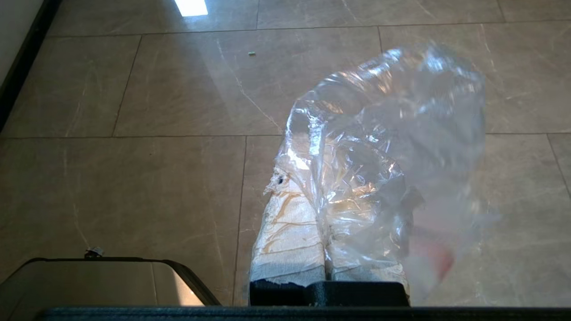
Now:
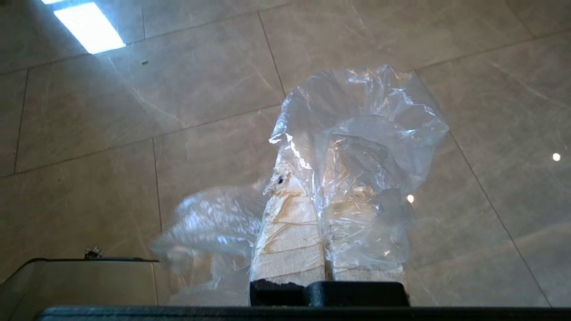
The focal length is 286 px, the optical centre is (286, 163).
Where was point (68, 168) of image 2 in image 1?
[160, 145]
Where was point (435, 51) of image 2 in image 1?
out of view
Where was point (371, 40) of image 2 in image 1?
[500, 87]
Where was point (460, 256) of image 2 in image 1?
out of view
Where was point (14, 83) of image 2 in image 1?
[127, 47]
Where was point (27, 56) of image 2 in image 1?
[143, 22]
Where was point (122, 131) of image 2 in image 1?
[217, 120]
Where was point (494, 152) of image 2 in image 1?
out of view
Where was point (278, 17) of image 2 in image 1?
[399, 37]
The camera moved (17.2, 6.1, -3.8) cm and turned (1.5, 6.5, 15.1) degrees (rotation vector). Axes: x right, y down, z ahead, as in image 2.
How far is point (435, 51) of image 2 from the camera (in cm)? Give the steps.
Same point in image 1: out of view, so can't triangulate
Estimated depth ≈ 90.1 cm
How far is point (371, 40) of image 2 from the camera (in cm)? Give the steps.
Same point in image 1: (500, 87)
Lens distortion: small
With the camera's turn undone = (500, 87) rotated by (-1.5, -6.5, -15.1) degrees = (429, 55)
Disparity in x = 429 - 371 = 58 px
Pixels from centre = 429 - 286 = 143 px
Depth = (focal length * move right - pixels from centre * move ahead) / disparity = (286 * 17.2 - 143 * (-3.8)) / 58 = (4919.2 - (-543.4)) / 58 = 5462.6 / 58 = 94.2 cm
